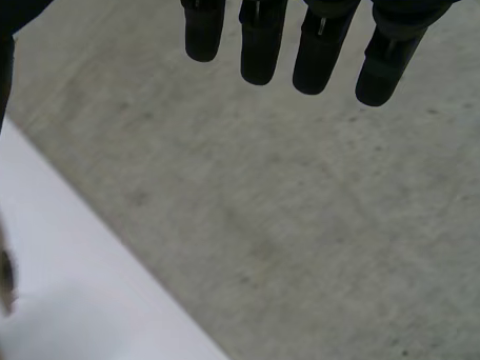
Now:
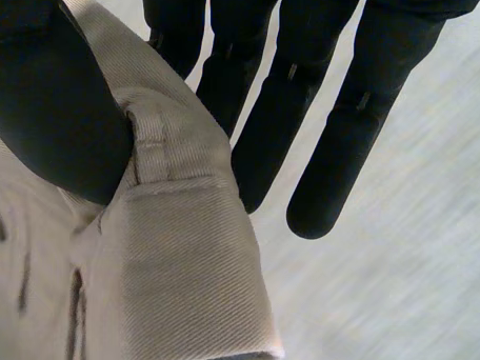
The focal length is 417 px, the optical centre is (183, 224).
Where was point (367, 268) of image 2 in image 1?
[268, 160]
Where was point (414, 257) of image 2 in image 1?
[306, 155]
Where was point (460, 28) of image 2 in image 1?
out of view
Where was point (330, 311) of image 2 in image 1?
[233, 192]
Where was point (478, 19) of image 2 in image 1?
out of view
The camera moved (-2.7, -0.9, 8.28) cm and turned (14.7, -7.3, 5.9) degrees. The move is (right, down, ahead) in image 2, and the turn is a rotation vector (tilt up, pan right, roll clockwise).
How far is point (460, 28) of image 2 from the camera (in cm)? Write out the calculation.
In image 1: out of view, so can't triangulate
Depth by eye ≈ 47.5 cm
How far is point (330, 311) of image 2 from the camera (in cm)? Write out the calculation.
In image 1: (233, 192)
Lens distortion: small
With the camera's turn undone = (233, 192) rotated by (-14.7, 7.3, -5.9) degrees = (291, 292)
Shift in x = 291 − 330 = -39 px
Pixels from centre = 291 − 183 = 108 px
Depth = (focal length × move right − pixels from centre × move ahead) ÷ shift = (417 × (-2.7) − 108 × 8.28) ÷ (-39) = (-1125.9 − 894.24) ÷ (-39) = -2020.14 ÷ (-39) = 51.8 cm
